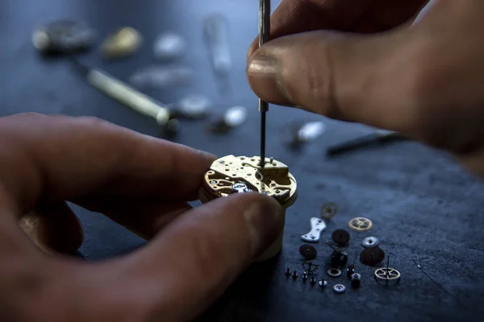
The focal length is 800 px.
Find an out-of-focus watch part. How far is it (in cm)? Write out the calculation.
Location: (63, 37)
Edge pixels: (32, 38), (95, 35)
Size in pixels = √((95 - 32)² + (38 - 35)²) = 63 px
Physical size ≈ 3.1 cm
Depth = focal length × physical size / size in pixels = 800 × 3.1 / 63 = 39.4 cm
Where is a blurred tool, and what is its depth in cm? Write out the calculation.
Location: (125, 93)
Edge pixels: (72, 59), (168, 119)
Size in pixels = √((168 - 72)² + (119 - 59)²) = 113 px
Physical size ≈ 4.8 cm
Depth = focal length × physical size / size in pixels = 800 × 4.8 / 113 = 34.0 cm
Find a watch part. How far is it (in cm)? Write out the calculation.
Location: (251, 181)
Edge pixels: (211, 164), (290, 205)
Size in pixels = √((290 - 211)² + (205 - 164)²) = 89 px
Physical size ≈ 2.7 cm
Depth = focal length × physical size / size in pixels = 800 × 2.7 / 89 = 24.3 cm
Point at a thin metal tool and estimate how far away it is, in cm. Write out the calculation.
Location: (365, 142)
Edge pixels: (327, 150), (400, 134)
Size in pixels = √((400 - 327)² + (150 - 134)²) = 75 px
Physical size ≈ 2.9 cm
Depth = focal length × physical size / size in pixels = 800 × 2.9 / 75 = 30.9 cm
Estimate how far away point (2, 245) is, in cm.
19.4
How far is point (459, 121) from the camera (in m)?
0.194
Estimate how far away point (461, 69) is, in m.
0.190
